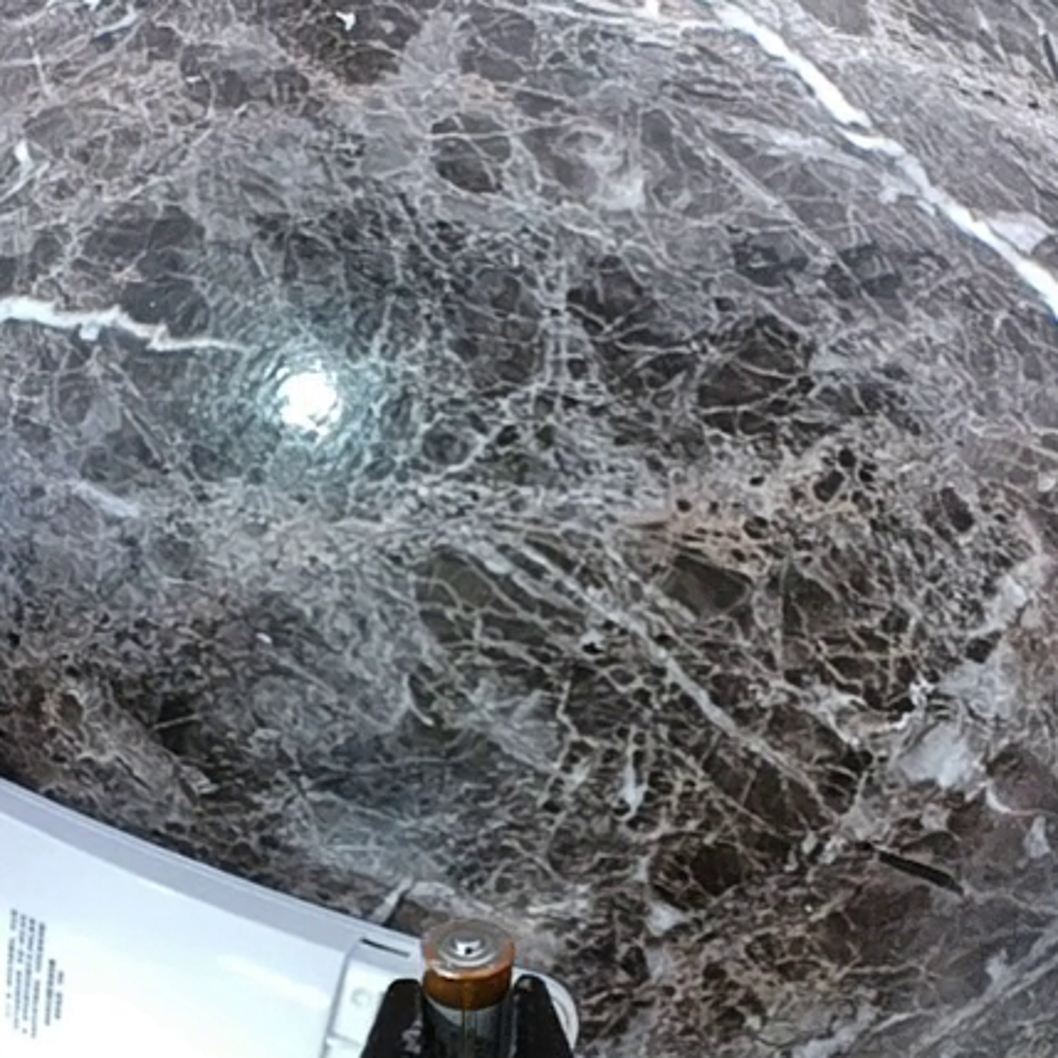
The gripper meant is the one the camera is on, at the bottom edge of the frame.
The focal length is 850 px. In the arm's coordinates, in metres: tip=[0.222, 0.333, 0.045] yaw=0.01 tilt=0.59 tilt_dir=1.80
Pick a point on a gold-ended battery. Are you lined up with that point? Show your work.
Gold-ended battery: at (468, 977)
Going straight down, the gripper lands at: (464, 1013)
Error right in the image ≈ 0.003 m
Error up in the image ≈ 0.009 m
Image right, in the arm's axes = (cos(yaw), sin(yaw)) = (cos(0.01), sin(0.01)) = (1.000, 0.010)
Image up, in the arm's axes = (-sin(yaw), cos(yaw)) = (-0.010, 1.000)
Move = error right × image right + error up × image up = 0.003 × (1.000, 0.010) + 0.009 × (-0.010, 1.000) = (0.003, 0.009) m
Target = tip + move = (0.222, 0.333) + (0.003, 0.009) = (0.225, 0.342) m
Distance to move = √(0.003² + 0.009²) = 0.009 m
Lined up (within 0.02 m)? 0.009 < 0.02, so yes
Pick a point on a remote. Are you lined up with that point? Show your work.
Remote: at (114, 977)
Going straight down, the gripper lands at: (464, 1013)
Error right in the image ≈ -0.060 m
Error up in the image ≈ -0.007 m (as if seen from straight overhead; perspective puts the point's pixel above the landing spot)
Image right, in the arm's axes = (cos(yaw), sin(yaw)) = (cos(0.01), sin(0.01)) = (1.000, 0.010)
Image up, in the arm's axes = (-sin(yaw), cos(yaw)) = (-0.010, 1.000)
Move = error right × image right + error up × image up = -0.060 × (1.000, 0.010) + (-0.007) × (-0.010, 1.000) = (-0.060, -0.008) m
Target = tip + move = (0.222, 0.333) + (-0.060, -0.008) = (0.162, 0.325) m
Distance to move = √((-0.060)² + (-0.008)²) = 0.061 m
Lined up (within 0.02 m)? 0.061 ≥ 0.02, so no
